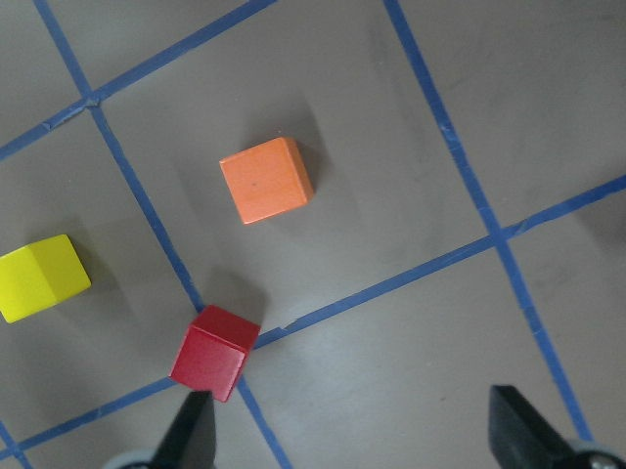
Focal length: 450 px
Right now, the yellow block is 286 mm from the gripper tips.
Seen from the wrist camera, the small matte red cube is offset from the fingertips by 84 mm left.
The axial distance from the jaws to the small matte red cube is 175 mm.
